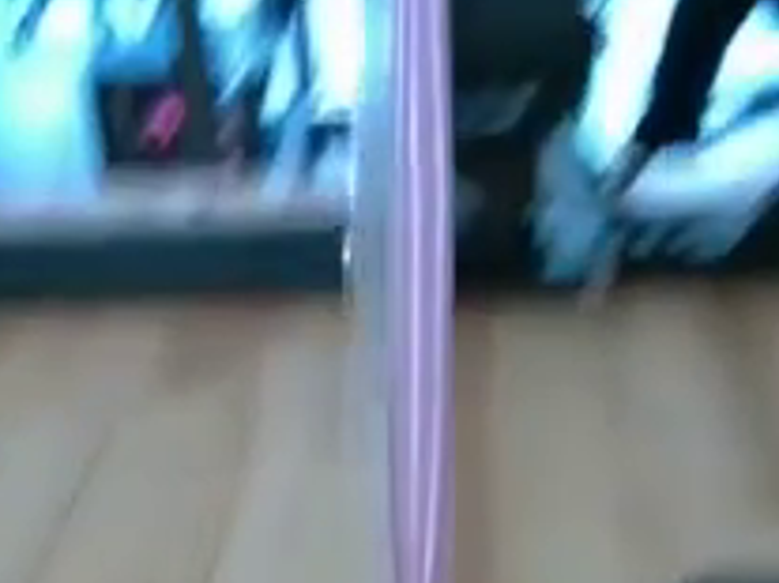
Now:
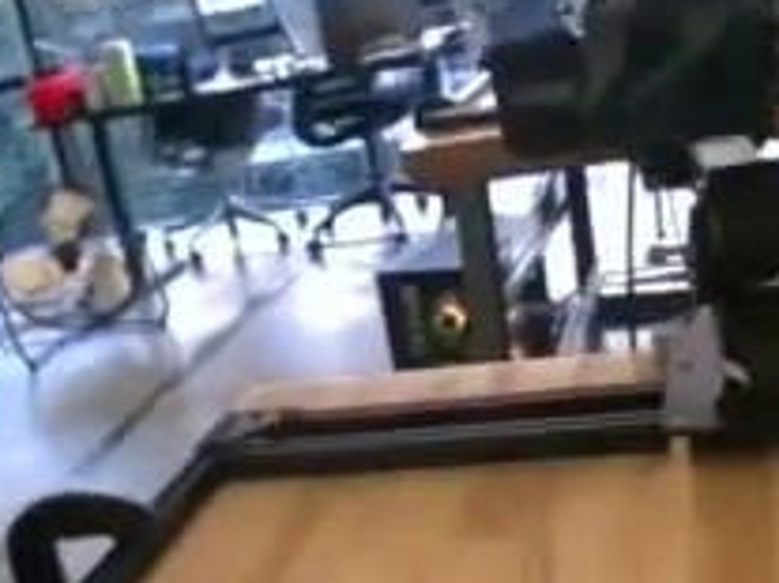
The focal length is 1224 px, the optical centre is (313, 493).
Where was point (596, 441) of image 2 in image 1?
[311, 282]
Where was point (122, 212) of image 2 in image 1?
out of view
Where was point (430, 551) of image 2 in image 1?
[119, 405]
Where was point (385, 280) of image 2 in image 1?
[93, 81]
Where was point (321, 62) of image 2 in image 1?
out of view
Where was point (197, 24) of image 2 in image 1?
out of view
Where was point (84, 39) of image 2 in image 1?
out of view
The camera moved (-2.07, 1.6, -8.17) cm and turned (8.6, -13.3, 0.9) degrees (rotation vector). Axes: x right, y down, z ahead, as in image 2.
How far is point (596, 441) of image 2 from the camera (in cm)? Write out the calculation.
Match in image 1: (311, 282)
Lens distortion: small
With the camera's turn undone = (311, 282) rotated by (-8.6, 13.3, -0.9) degrees = (597, 463)
Disparity in y = 463 - 441 = 22 px
Pixels from centre = 463 - 493 = -30 px
Depth = (focal length * move down - pixels from centre * move ahead) / disparity = (1224 * 1.6 - (-30) * (-8.17)) / 22 = (1958.4 - 245.1) / 22 = 1713.3 / 22 = 77.9 cm
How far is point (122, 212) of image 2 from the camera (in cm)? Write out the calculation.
Match in image 1: out of view, so can't triangulate
Depth ≈ 460.1 cm
